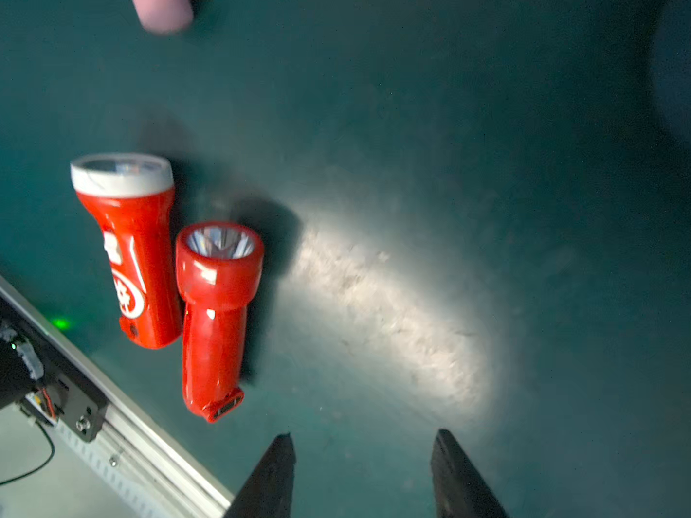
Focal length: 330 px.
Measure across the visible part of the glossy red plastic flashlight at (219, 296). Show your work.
Real size ~ 12.3 cm
Edge pixels: (219, 222), (219, 417)
Apparent size = 417 - 222 = 195 px
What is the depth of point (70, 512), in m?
0.43
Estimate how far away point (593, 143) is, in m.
0.14
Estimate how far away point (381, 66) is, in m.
0.15
